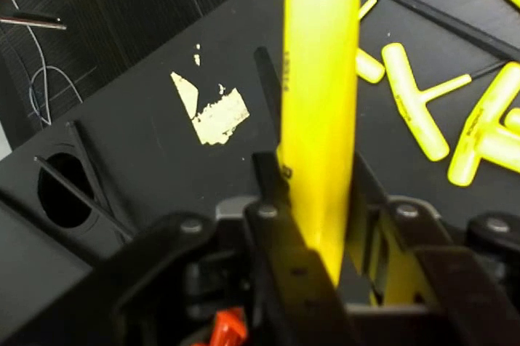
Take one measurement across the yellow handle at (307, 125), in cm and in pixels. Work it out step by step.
Real size ≈ 2.0 cm
Edges: (281, 124), (354, 127)
Size in pixels = sqrt((354 - 281)^2 + (127 - 124)^2) = 73 px
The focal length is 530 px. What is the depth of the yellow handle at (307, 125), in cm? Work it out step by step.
Distance = focal length * real size / size in pixels = 530 * 2.0 / 73 = 14.5 cm
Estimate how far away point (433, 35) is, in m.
0.34
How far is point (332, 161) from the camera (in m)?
0.14
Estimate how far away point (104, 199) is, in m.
0.47
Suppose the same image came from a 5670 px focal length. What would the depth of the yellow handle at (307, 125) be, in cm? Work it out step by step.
Distance = focal length * real size / size in pixels = 5670 * 2.0 / 73 = 155.3 cm
